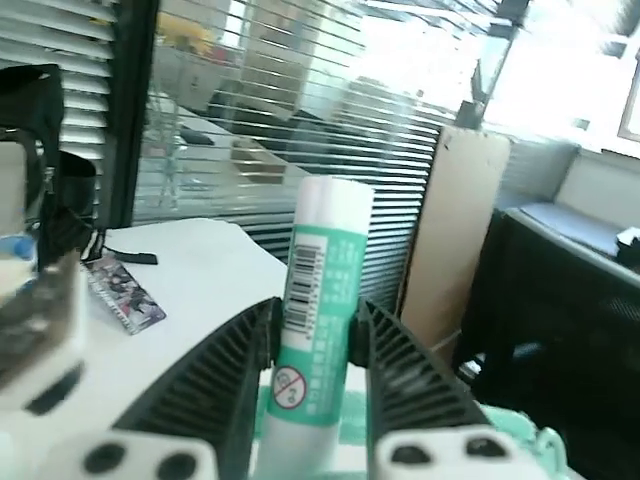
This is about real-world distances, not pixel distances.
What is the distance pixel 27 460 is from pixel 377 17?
85.4 centimetres

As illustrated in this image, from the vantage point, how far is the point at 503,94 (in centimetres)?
119.1

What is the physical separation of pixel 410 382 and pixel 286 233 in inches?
33.88

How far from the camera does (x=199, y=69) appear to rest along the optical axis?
2.252 feet

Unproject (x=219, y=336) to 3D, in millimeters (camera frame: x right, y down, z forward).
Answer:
(-27, 24, 112)

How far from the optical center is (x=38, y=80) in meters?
0.413

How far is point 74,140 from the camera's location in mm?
600

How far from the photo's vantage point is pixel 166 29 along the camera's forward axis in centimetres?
62.9

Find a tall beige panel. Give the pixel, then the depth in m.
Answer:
[460, 221], 1.249 m

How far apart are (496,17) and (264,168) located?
0.710 metres

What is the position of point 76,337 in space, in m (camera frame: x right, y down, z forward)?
(-0.051, 0.019, 0.091)

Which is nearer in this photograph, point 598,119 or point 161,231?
point 161,231

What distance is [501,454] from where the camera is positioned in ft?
0.248

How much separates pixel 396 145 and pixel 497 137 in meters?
0.345

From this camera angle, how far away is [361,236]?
13.4 centimetres

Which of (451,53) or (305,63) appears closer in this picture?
(305,63)

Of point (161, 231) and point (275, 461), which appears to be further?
point (161, 231)

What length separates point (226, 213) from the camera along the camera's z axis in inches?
32.72
